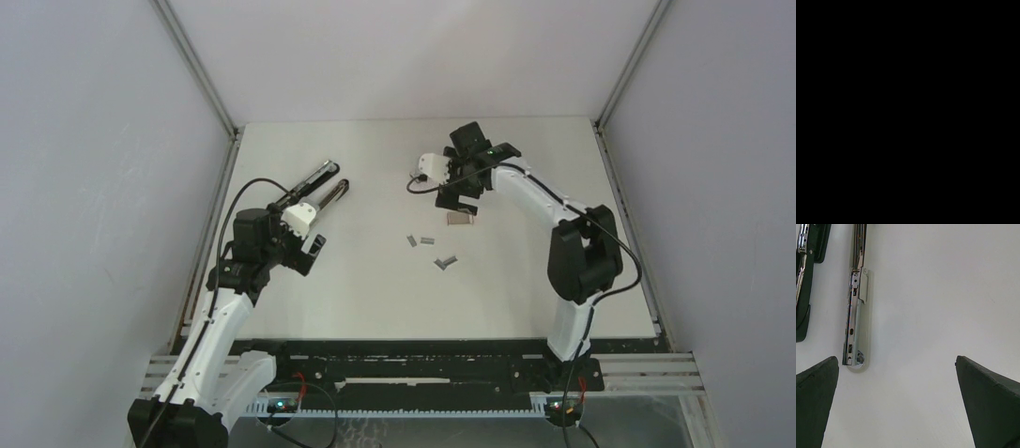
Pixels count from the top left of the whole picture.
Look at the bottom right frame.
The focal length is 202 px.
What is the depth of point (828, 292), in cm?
32.1
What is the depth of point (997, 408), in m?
0.089
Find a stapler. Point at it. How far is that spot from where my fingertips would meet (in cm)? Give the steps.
Where the fingertips would meet: at (897, 361), depth ≈ 14.9 cm
Stapler: at (853, 317), depth ≈ 27.8 cm
Forward = object depth − fingertip depth = 27.8 − 14.9 = 12.9 cm
Right of the fingertips ≈ -6.1 cm
Down from the fingertips ≈ -4.5 cm
Straight-line distance = √(forward² + right² + down²) = √(12.9² + (-6.1)² + (-4.5)²) = 15.0 cm
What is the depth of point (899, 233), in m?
0.293
